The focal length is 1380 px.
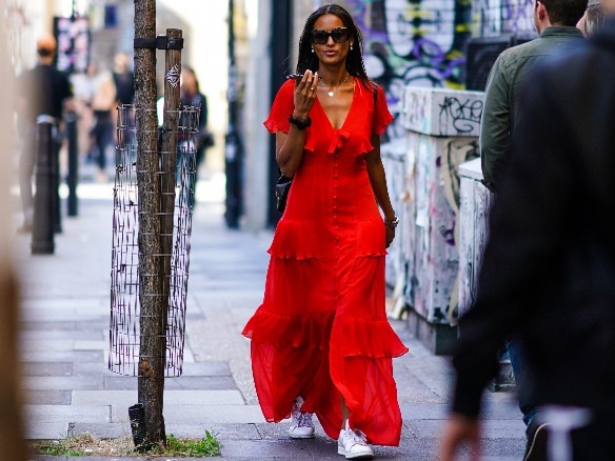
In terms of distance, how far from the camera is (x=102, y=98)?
1074 inches

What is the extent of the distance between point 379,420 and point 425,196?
8.74ft

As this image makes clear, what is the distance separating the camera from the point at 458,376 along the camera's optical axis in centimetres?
241

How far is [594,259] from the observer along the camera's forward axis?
90.1 inches

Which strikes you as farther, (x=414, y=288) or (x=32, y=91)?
(x=414, y=288)

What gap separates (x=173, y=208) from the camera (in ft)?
17.8

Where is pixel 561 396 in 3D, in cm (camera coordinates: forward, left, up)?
(233, -43, -28)

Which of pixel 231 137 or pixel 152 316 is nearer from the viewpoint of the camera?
pixel 152 316

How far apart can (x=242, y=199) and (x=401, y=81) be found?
17.1ft

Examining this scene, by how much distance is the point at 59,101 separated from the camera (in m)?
14.3

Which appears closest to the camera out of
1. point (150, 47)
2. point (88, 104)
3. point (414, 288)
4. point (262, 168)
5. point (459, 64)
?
point (150, 47)

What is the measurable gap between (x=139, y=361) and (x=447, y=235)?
9.01ft

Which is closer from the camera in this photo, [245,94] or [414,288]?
[414,288]

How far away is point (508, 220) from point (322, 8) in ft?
11.3

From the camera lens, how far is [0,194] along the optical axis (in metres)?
2.17

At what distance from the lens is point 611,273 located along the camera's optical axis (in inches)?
88.9

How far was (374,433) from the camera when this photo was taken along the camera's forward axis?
5533 mm

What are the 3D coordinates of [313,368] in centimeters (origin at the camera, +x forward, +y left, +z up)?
(581, -2, -58)

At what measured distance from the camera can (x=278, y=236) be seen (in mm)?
5741

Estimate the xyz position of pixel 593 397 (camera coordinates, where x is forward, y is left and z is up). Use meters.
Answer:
(2.28, -0.47, -0.28)

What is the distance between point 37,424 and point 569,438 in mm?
4027

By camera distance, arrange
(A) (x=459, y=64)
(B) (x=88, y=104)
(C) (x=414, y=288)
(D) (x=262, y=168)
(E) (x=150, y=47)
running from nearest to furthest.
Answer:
1. (E) (x=150, y=47)
2. (C) (x=414, y=288)
3. (A) (x=459, y=64)
4. (D) (x=262, y=168)
5. (B) (x=88, y=104)

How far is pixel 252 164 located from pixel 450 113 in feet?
25.7
